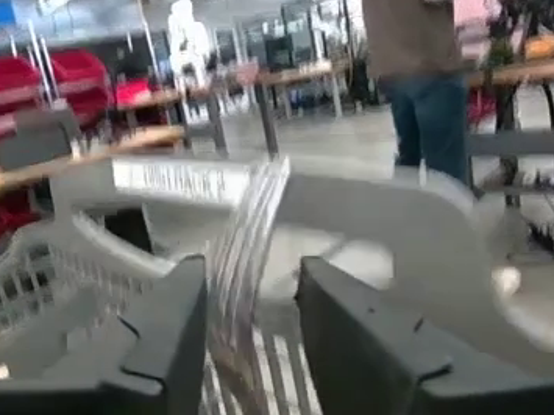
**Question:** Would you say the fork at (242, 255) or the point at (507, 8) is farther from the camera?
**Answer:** The point at (507, 8).

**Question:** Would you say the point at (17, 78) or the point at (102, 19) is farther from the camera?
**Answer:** The point at (102, 19).

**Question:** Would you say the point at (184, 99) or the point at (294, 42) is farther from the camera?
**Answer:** The point at (294, 42).

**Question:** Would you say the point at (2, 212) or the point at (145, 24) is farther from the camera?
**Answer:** The point at (145, 24).

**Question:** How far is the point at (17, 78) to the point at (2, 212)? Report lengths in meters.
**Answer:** 1.01m.

